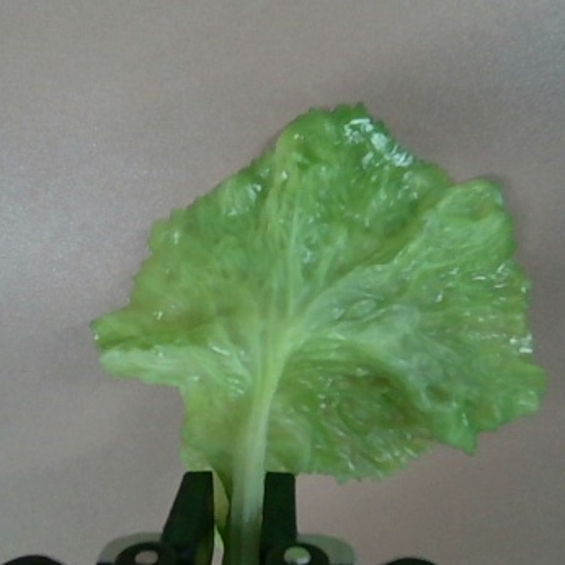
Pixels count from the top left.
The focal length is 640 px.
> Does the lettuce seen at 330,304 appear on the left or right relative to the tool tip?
For the lettuce seen at 330,304, it's right.
